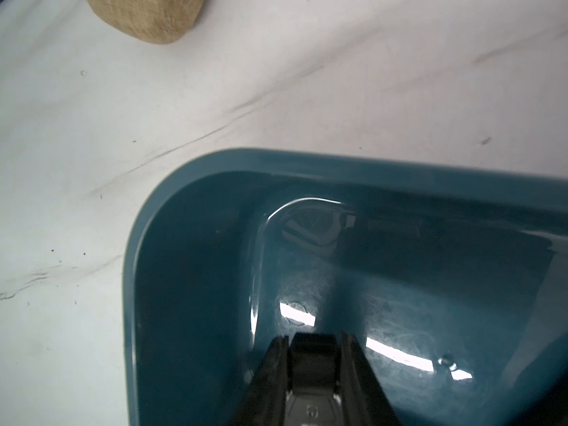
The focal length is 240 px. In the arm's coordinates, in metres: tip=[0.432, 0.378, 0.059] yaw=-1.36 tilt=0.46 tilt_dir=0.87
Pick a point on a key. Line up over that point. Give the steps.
Key: at (311, 372)
Where the gripper would land: (318, 348)
Error right in the image: about -0.001 m
Error up in the image: about -0.004 m
Image right, in the arm's axes = (cos(yaw), sin(yaw)) = (cos(-1.36), sin(-1.36)) = (0.209, -0.978)
Image up, in the arm's axes = (-sin(yaw), cos(yaw)) = (0.978, 0.209)
Move = error right * image right + error up * image up = -0.001 * (0.209, -0.978) + (-0.004) * (0.978, 0.209) = (-0.004, 0.000) m
Goal = tip + move = (0.432, 0.378) + (-0.004, 0.000) = (0.428, 0.378) m
Length of the move = sqrt((-0.004)^2 + 0.000^2) = 0.004 m
Lined up to begin with (within 0.02 m)? 0.004 < 0.02, so yes
